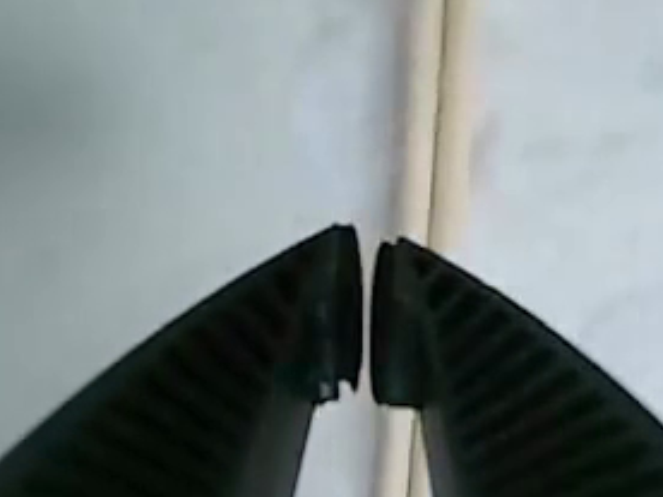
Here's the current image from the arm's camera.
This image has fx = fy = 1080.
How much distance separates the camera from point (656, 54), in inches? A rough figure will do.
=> Approximately 6 inches.
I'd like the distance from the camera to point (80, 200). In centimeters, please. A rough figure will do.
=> That's 18 centimeters.
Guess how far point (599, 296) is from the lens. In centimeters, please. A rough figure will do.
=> 18 centimeters from the camera.
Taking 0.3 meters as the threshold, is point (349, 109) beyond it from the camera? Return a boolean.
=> false
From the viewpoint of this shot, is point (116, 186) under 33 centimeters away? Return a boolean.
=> true
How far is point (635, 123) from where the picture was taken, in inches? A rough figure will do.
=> 7 inches.
